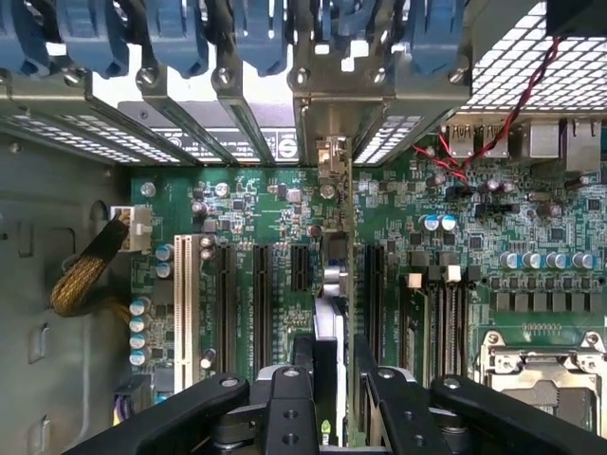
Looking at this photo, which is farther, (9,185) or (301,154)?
(301,154)

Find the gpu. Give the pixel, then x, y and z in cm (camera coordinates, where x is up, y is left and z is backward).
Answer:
(334,284), at (-2.3, -1.3, -16.1)

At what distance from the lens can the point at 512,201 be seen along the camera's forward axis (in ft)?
0.68

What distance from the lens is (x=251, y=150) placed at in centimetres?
17.1

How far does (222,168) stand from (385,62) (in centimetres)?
12.9

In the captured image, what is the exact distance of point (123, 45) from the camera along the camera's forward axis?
0.297 feet

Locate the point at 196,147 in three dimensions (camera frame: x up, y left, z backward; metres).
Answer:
(0.037, 0.047, -0.166)

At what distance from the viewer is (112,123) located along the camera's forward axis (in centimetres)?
12.3

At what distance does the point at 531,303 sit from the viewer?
20.4 cm

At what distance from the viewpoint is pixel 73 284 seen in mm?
140

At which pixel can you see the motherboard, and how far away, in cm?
[456, 274], 18.9 cm

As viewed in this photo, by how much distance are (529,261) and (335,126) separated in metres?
0.14

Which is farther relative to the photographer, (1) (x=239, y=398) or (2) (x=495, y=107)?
(2) (x=495, y=107)

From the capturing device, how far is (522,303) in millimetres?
200

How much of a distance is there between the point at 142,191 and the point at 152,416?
14.3 centimetres

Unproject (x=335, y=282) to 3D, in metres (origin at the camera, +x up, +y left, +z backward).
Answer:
(-0.022, -0.013, -0.161)

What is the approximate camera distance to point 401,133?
135 mm

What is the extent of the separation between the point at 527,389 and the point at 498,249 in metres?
0.08

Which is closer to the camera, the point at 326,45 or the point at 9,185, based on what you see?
the point at 326,45
